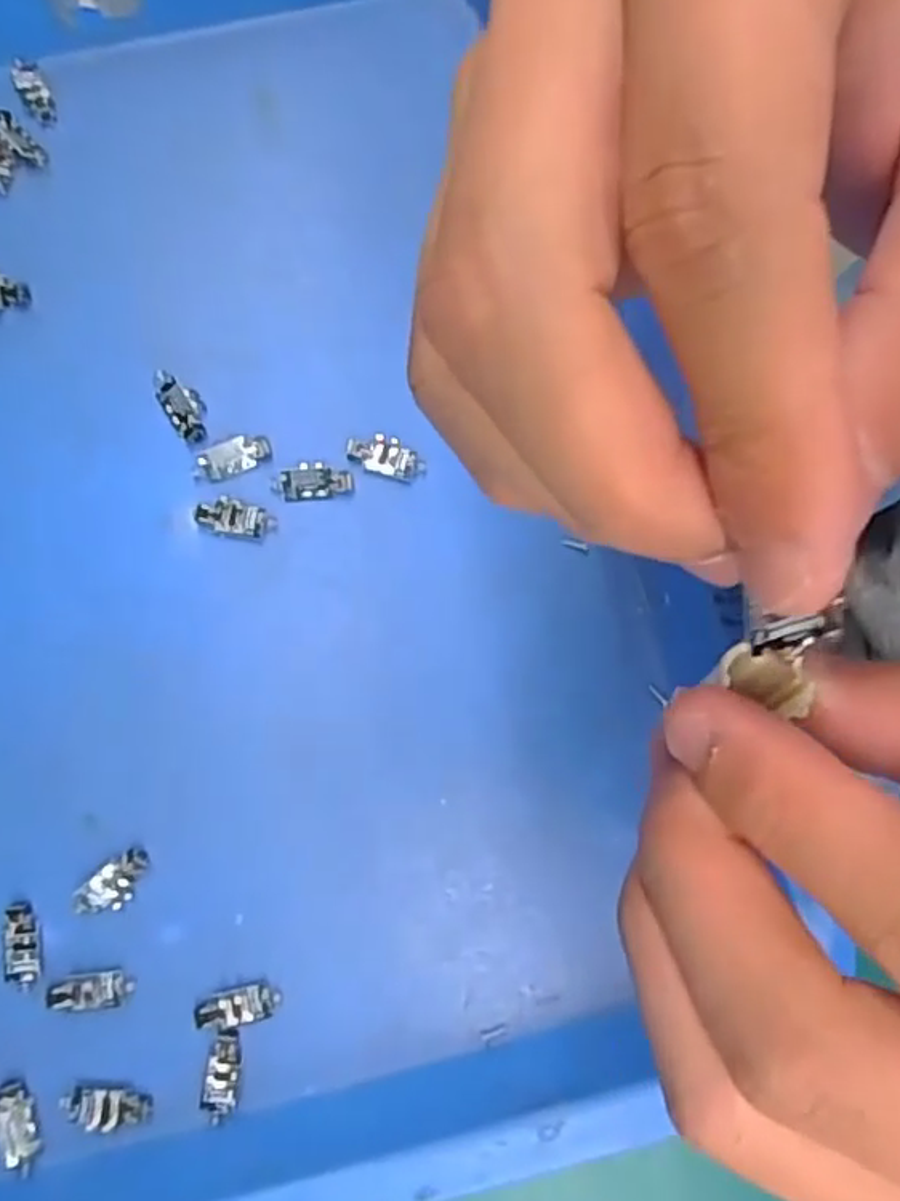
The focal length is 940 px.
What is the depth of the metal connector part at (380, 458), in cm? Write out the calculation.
Edge pixels: (346, 444), (423, 467)
Physical size: about 2.8 cm
Apparent size = sqrt((423 - 346)^2 + (467 - 444)^2) = 80 px
Depth = focal length * physical size / apparent size = 940 * 2.8 / 80 = 32.9 cm
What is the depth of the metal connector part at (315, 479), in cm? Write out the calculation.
Edge pixels: (276, 484), (354, 479)
Physical size: about 2.6 cm
Apparent size = sqrt((354 - 276)^2 + (484 - 479)^2) = 78 px
Depth = focal length * physical size / apparent size = 940 * 2.6 / 78 = 31.3 cm
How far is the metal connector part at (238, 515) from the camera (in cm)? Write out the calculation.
Edge pixels: (193, 508), (272, 528)
Physical size: about 2.7 cm
Apparent size = sqrt((272 - 193)^2 + (528 - 508)^2) = 81 px
Depth = focal length * physical size / apparent size = 940 * 2.7 / 81 = 31.3 cm
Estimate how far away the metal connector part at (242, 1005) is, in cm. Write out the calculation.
Edge pixels: (193, 1021), (281, 995)
Physical size: about 2.9 cm
Apparent size = sqrt((281 - 193)^2 + (1021 - 995)^2) = 92 px
Depth = focal length * physical size / apparent size = 940 * 2.9 / 92 = 29.6 cm
